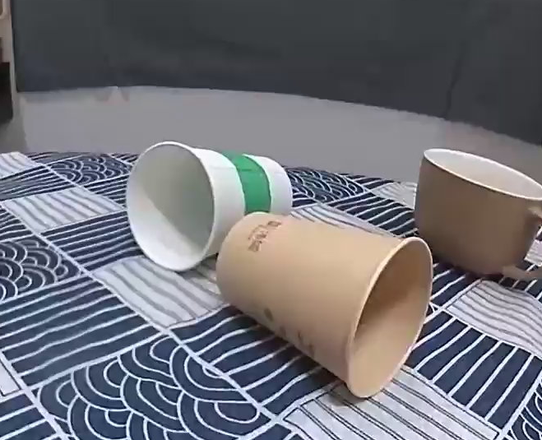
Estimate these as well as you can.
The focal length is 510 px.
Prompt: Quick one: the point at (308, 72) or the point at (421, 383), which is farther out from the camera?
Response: The point at (308, 72) sits farther back.

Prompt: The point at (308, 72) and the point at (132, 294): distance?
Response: The distance is about 80.6 cm.

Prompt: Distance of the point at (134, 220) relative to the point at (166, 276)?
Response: Close to 4.7 cm.

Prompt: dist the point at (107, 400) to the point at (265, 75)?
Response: Close to 87.9 cm.

